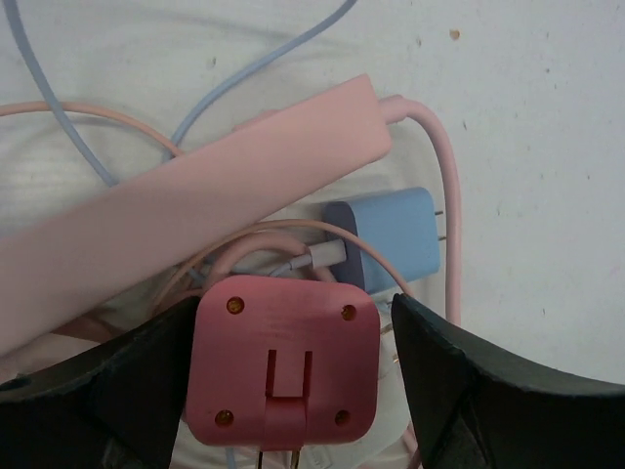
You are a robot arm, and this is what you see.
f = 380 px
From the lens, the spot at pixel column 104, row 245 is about 4.2 inches away.
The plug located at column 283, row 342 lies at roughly 4.3 inches from the camera.
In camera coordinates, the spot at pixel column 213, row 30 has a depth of 6.1 inches.
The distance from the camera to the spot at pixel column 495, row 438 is 2.6 inches.
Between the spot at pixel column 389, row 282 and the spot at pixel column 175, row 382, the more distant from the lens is the spot at pixel column 389, row 282.
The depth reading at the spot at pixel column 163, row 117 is 5.9 inches.
